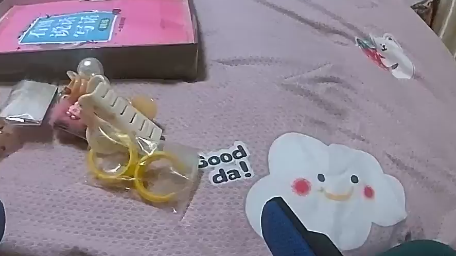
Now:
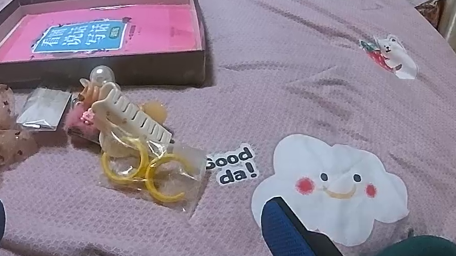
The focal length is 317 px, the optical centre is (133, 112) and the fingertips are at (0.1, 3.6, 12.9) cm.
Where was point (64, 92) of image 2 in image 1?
[50, 85]
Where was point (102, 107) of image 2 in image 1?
[89, 101]
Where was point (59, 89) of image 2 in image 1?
[45, 82]
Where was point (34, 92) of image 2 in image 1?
[19, 84]
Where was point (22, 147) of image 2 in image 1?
[5, 142]
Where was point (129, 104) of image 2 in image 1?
[118, 98]
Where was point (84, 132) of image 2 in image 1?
[71, 127]
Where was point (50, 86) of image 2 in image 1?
[35, 78]
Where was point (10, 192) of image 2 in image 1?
out of view
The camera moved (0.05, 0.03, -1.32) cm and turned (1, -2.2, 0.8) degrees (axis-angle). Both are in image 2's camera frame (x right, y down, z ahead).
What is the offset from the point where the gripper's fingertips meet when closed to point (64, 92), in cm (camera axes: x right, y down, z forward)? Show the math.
Match in image 1: (50, 85)
Lens distortion: small
Corrected for the turn = (50, 85) rotated by (-1, 2.2, -0.8) degrees = (63, 92)
Shift in x = 63 − 64 = -1 px, too small to triangulate
Estimated depth ≈ 32.8 cm
Right of the camera ≈ -7.3 cm
Down from the camera ≈ -2.2 cm
From the fingertips = (right, down, depth) − fingertips = (-7.3, -2.2, 32.8) − (0.1, 3.6, 12.9) = (-7.4, -5.8, 19.9) cm
Would closing now pinch that exact spot? no
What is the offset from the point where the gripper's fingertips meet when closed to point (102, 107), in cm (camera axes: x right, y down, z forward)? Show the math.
Match in image 1: (89, 101)
Lens distortion: small
Corrected for the turn = (89, 101) rotated by (-1, 2.2, -0.8) degrees = (101, 107)
Shift in x = 101 − 102 = -1 px, too small to triangulate
Estimated depth ≈ 24.6 cm
Right of the camera = (x − centre x) × depth ÷ focal length = (102 − 133) × 24.6 ÷ 317 = -2.4 cm
Down from the camera = (y − centre y) × depth ÷ focal length = (107 − 112) × 24.6 ÷ 317 = -0.4 cm
From the fingertips = (right, down, depth) − fingertips = (-2.4, -0.4, 24.6) − (0.1, 3.6, 12.9) = (-2.5, -4.0, 11.7) cm
Would closing now pinch that exact spot? no
